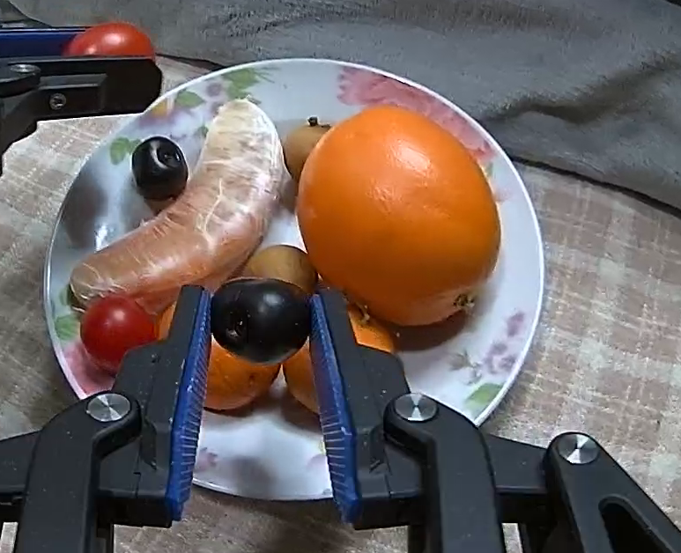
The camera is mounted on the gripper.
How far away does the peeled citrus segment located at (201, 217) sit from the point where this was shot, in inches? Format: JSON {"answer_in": 7.5}
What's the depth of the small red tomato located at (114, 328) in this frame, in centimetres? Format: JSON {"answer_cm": 15.8}
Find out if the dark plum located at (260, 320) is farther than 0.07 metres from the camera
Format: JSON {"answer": true}
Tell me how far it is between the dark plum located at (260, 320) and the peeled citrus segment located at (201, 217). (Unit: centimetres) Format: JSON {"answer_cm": 8.6}
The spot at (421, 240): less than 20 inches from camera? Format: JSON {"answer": true}
